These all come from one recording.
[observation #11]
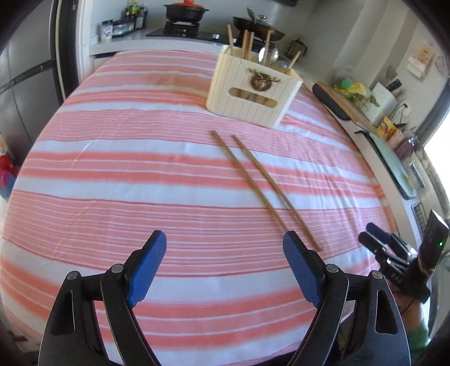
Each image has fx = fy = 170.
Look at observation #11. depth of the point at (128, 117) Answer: 25.8 centimetres
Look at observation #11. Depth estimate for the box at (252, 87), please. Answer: 26.9 centimetres
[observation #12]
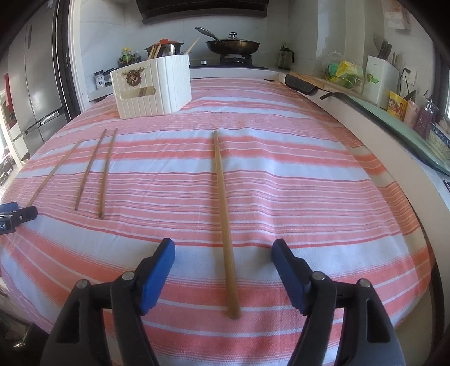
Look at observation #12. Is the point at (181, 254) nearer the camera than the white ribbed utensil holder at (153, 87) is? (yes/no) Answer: yes
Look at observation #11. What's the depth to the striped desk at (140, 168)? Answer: 21.1 centimetres
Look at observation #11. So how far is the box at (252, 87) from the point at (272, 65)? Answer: 12.3 centimetres
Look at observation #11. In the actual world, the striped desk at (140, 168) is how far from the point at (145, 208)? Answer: 5.9 centimetres
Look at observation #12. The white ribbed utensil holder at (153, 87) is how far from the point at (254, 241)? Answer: 32.5 centimetres
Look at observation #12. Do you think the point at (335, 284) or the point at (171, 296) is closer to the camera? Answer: the point at (335, 284)
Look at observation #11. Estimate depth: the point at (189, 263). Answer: 16.5 centimetres
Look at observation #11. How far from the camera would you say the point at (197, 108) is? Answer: 31.8 centimetres
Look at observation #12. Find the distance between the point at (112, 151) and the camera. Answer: 22.1 centimetres
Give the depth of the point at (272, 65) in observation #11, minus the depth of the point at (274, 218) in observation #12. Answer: 17.8 centimetres
